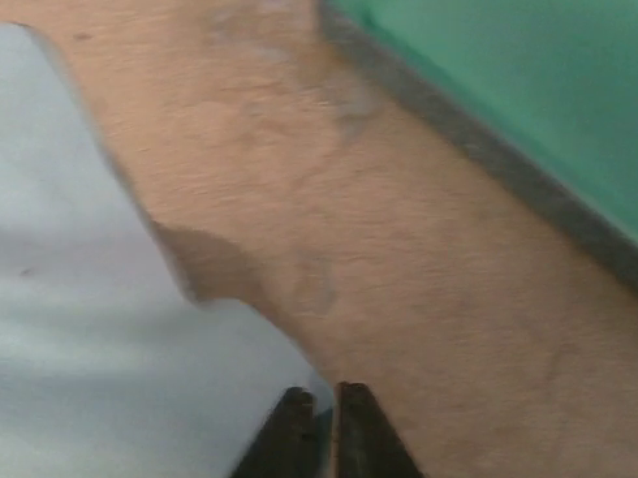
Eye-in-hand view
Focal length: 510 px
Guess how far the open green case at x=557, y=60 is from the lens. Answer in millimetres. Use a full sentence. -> The depth of the open green case at x=557, y=60 is 117 mm.
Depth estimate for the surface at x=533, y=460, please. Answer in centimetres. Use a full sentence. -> Measured from the camera, the surface at x=533, y=460 is 11.0 cm away.
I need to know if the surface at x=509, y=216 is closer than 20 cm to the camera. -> Yes
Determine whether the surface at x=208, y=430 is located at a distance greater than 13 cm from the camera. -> No
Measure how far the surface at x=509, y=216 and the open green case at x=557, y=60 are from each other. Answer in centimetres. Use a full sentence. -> Measured point to point, the surface at x=509, y=216 and the open green case at x=557, y=60 are 3.9 cm apart.
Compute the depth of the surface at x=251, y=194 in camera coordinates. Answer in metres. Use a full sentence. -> The surface at x=251, y=194 lies at roughly 0.111 m from the camera.
